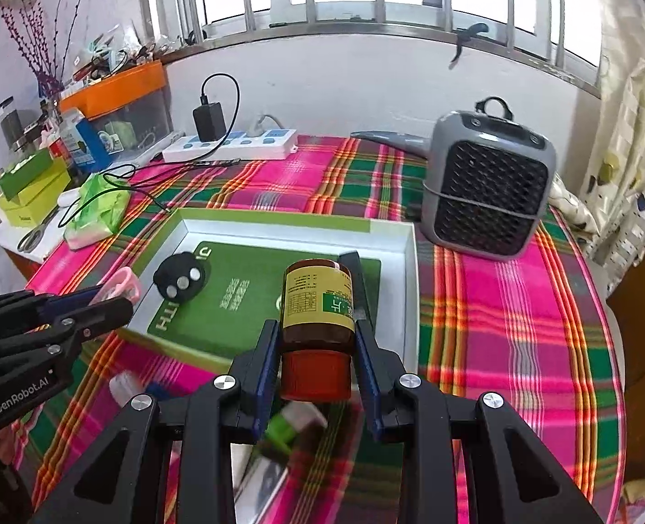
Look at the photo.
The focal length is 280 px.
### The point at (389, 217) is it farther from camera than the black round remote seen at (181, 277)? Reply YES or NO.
YES

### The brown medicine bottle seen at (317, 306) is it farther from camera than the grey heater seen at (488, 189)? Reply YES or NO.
NO

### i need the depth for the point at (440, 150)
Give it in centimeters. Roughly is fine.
20 centimeters

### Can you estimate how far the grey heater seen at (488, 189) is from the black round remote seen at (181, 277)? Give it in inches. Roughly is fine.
10 inches

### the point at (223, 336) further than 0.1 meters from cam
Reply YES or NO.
YES

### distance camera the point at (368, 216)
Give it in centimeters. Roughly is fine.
29 centimeters

